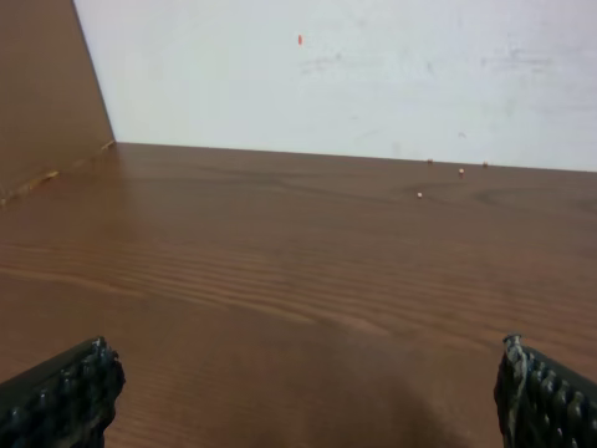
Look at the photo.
> If I'm looking through this camera, how far away is the spot at pixel (294, 283) (millimeters)?
367
> Measure the spot at pixel (316, 388) to the spot at pixel (294, 283), straight line. (in millimeters)
112
> What's the length of the vector from the spot at pixel (305, 194) to the spot at pixel (327, 47) (millimeters)?
206
> how much farther is the spot at pixel (587, 138) compared to the spot at pixel (40, 263)
(in millimeters)
101
> Depth check: which is nearer the camera, the spot at pixel (316, 388) or the spot at pixel (327, 47)?
spot at pixel (316, 388)
> How far apart are the spot at pixel (40, 263) and the spot at pixel (587, 138) in real space, point to point (millimeters)?
663
> Is it more than 1000 millimeters from the camera to the spot at pixel (305, 194)? Answer yes or no.
no
